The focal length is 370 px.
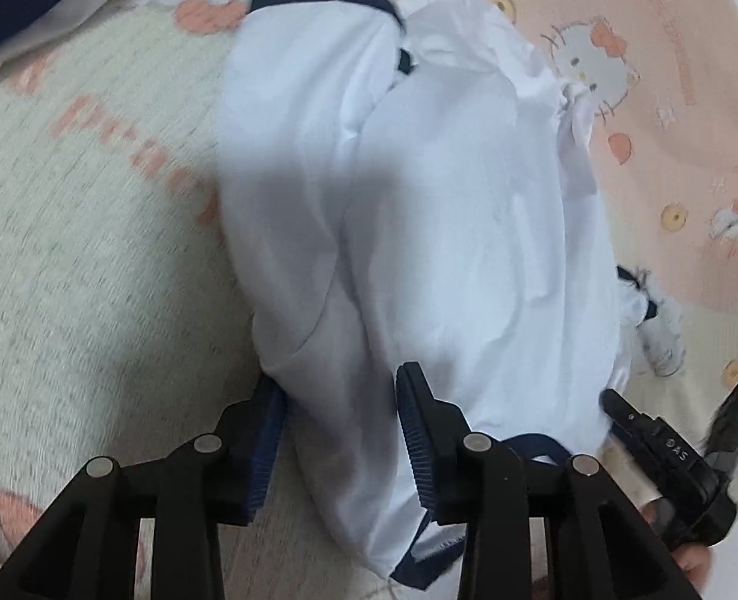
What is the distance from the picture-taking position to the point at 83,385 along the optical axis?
101 mm

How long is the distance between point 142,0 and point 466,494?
0.253 meters

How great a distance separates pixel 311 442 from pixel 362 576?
0.091m

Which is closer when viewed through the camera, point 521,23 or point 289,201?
point 289,201

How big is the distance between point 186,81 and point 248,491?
6.81 inches

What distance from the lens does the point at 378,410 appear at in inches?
4.68

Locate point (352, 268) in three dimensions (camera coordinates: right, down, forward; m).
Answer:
(-0.005, -0.010, 0.123)

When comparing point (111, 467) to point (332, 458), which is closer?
point (111, 467)

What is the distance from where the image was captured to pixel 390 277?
12.3 cm

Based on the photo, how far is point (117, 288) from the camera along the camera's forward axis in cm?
11.4

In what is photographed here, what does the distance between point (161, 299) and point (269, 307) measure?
0.154 feet

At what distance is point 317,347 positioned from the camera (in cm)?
11.1

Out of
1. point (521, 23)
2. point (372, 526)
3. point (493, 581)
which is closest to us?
point (493, 581)

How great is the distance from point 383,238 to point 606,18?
531mm

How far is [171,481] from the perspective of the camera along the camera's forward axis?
0.203 ft

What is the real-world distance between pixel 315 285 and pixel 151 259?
66 mm

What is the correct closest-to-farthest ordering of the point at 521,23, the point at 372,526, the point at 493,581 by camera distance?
1. the point at 493,581
2. the point at 372,526
3. the point at 521,23

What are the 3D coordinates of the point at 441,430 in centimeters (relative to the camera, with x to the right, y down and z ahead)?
(1.8, 3.2, 8.7)

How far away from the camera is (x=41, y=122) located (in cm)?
9.7

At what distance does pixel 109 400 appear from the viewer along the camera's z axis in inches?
4.17

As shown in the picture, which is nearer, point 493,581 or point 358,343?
point 493,581

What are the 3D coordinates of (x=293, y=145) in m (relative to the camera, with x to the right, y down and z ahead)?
(-0.027, -0.056, 0.124)

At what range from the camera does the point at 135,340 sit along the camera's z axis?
4.53 inches
